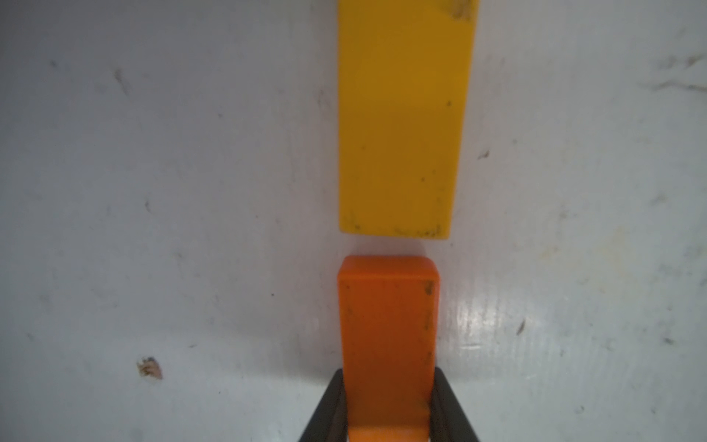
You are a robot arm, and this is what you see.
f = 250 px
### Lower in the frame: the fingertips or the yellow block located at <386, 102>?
In the frame, the fingertips appear lower than the yellow block located at <386, 102>.

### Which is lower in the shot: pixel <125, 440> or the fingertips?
In the shot, pixel <125, 440> appears lower than the fingertips.

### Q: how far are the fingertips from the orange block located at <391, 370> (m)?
My estimate: 0.025 meters.

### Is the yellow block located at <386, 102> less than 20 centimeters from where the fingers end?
Yes.

